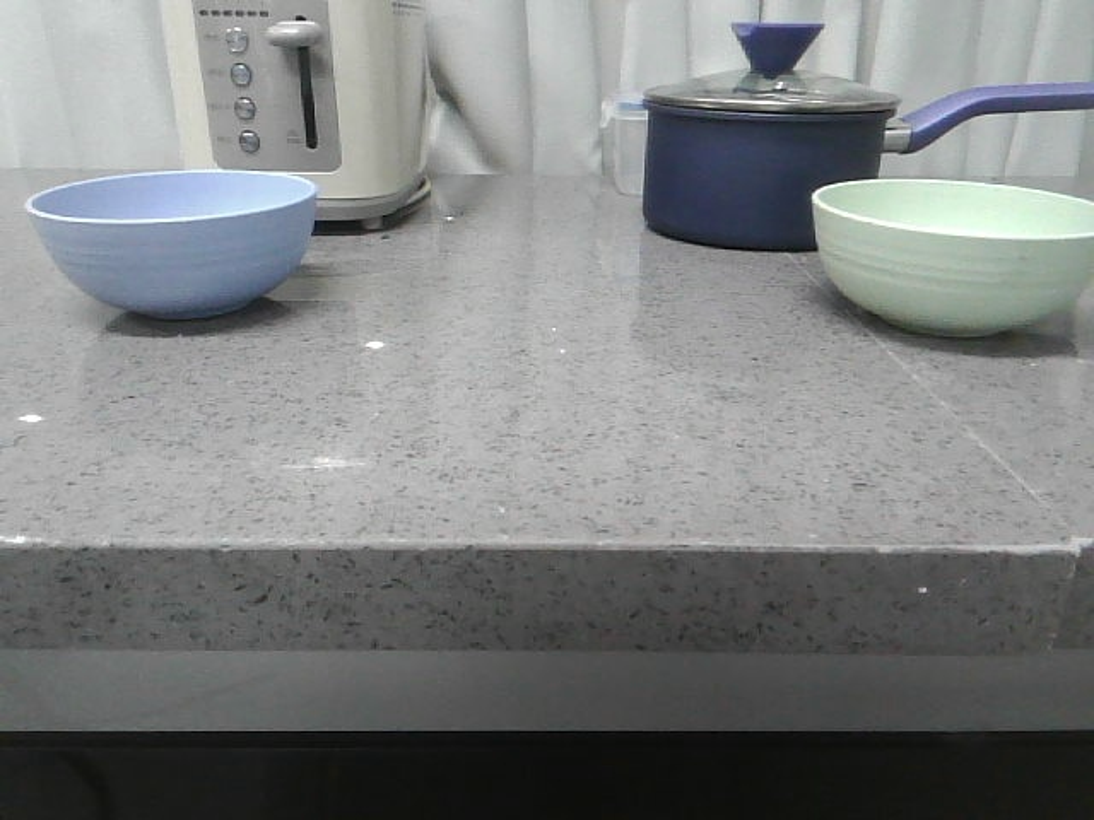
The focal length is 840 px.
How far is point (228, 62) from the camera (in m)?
0.534
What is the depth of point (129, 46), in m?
0.780
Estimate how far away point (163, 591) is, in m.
0.250
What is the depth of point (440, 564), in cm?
24.6
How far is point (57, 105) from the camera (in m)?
0.808
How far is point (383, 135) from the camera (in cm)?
57.3
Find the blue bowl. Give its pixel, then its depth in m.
(168, 245), 0.371 m
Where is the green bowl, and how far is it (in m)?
(935, 257), 0.355 m
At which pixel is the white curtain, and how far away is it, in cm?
(513, 86), 83.7 cm
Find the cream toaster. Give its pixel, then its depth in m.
(327, 96), 0.543 m
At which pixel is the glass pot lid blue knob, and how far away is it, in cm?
(776, 46), 55.1 cm
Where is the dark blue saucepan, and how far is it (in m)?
(720, 180), 0.533 m
